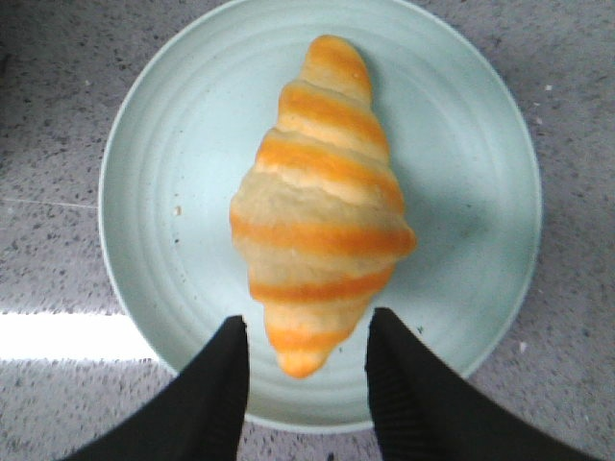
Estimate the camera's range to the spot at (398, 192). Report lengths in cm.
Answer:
21.5 centimeters.
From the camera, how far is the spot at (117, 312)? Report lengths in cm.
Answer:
23.2 centimeters.
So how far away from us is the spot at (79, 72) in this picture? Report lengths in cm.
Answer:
23.2 centimeters.
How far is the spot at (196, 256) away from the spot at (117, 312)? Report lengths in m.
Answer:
0.047 meters.
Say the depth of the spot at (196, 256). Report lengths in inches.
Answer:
9.2 inches.
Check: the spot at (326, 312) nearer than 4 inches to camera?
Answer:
Nope.
